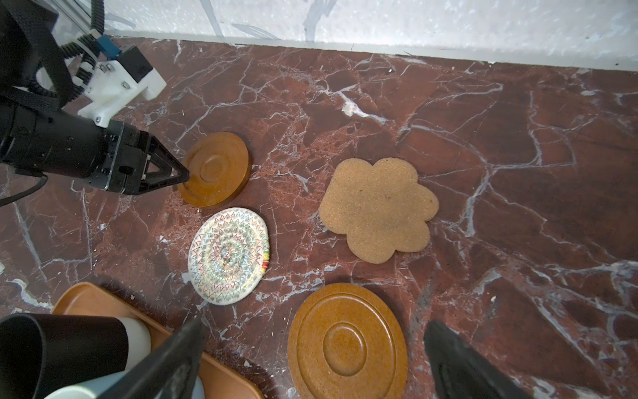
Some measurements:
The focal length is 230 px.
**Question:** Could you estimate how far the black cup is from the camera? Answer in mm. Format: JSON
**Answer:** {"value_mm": 170}

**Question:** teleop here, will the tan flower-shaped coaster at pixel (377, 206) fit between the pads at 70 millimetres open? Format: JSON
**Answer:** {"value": false}

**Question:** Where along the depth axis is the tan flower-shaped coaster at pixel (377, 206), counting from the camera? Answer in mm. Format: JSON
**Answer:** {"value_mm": 251}

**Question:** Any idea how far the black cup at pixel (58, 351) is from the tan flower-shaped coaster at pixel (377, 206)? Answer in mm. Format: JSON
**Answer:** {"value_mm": 296}

